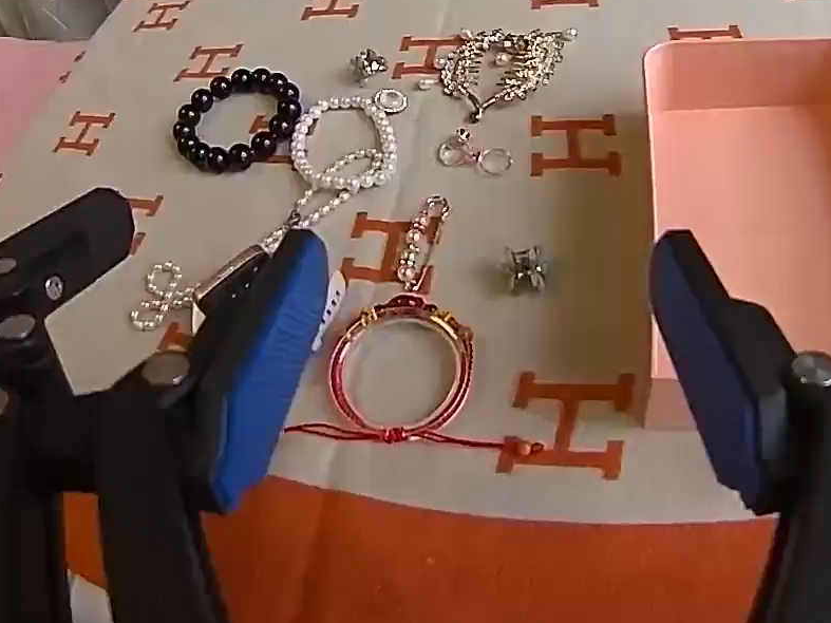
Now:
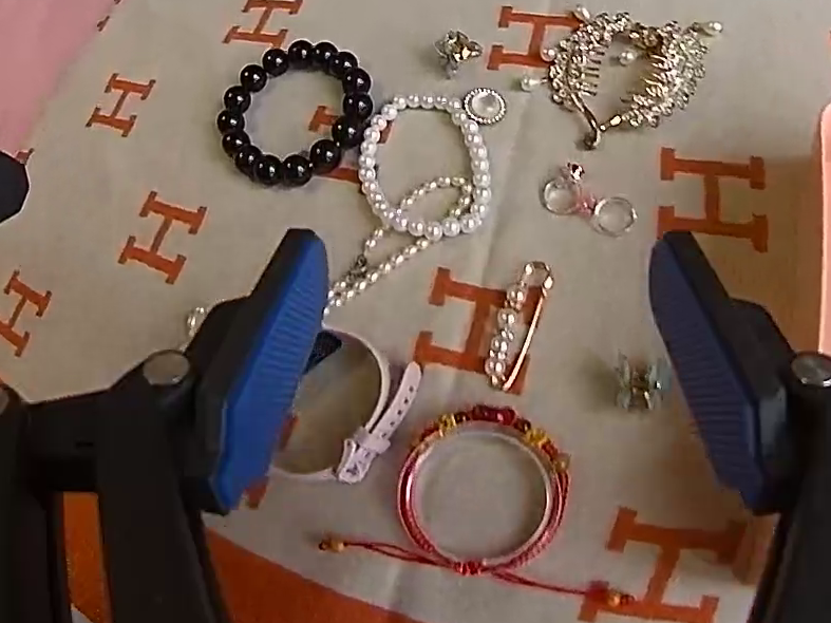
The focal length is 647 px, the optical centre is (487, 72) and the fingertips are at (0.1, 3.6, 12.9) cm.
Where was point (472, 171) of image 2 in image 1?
[381, 143]
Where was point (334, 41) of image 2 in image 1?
[268, 67]
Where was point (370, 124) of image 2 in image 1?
[299, 121]
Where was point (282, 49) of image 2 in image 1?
[226, 76]
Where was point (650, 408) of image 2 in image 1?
[536, 287]
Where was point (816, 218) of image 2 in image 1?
[647, 138]
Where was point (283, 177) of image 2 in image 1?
[229, 164]
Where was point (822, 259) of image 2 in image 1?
[651, 167]
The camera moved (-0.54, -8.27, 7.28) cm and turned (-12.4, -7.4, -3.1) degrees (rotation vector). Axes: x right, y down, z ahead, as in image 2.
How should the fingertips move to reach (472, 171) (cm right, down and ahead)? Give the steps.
In image 1: (381, 143)
Lens distortion: small
Corrected for the turn = (381, 143) rotated by (12.4, 7.4, 3.1) degrees = (466, -1)
Parallax in y = -1 - 171 = -172 px
Pixels from centre = -1 - 72 = -73 px
Depth = (focal length * move down - pixels from centre * move ahead) / parallax = (647 * (-8.27) - (-73) * 7.28) / (-172) = (-5350.69 - (-531.44)) / (-172) = -4819.25 / (-172) = 28.0 cm
Right of the camera = (x - centre x) * depth / focal length = (472 - 487) * 28.0 / 647 = -0.6 cm
Down from the camera = (y - centre y) * depth / focal length = (171 - 72) * 28.0 / 647 = 4.3 cm
From the fingertips = (right, down, depth) - fingertips = (-0.6, 4.3, 28.0) - (0.1, 3.6, 12.9) = (-0.7, 0.7, 15.1) cm
Between the fingers? no
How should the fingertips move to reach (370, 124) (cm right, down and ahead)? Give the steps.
In image 1: (299, 121)
Lens distortion: small
Corrected for the turn = (299, 121) rotated by (12.4, 7.4, 3.1) degrees = (387, -27)
Parallax in y = -27 - 124 = -151 px
Pixels from centre = -27 - 72 = -99 px
Depth = (focal length * move down - pixels from centre * move ahead) / parallax = (647 * (-8.27) - (-99) * 7.28) / (-151) = (-5350.69 - (-720.72)) / (-151) = -4629.97 / (-151) = 30.7 cm
Right of the camera = (x - centre x) * depth / focal length = (370 - 487) * 30.7 / 647 = -5.6 cm
Down from the camera = (y - centre y) * depth / focal length = (124 - 72) * 30.7 / 647 = 2.5 cm
From the fingertips = (right, down, depth) - fingertips = (-5.6, 2.5, 30.7) - (0.1, 3.6, 12.9) = (-5.7, -1.1, 17.8) cm
Between the fingers? no
